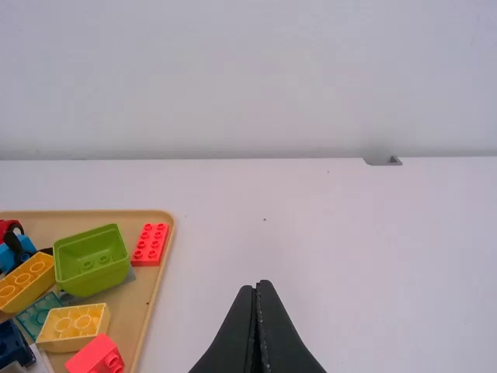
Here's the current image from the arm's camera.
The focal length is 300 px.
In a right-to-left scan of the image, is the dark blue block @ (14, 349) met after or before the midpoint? after
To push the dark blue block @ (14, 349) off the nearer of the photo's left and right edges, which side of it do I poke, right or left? right
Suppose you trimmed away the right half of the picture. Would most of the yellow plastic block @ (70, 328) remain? yes
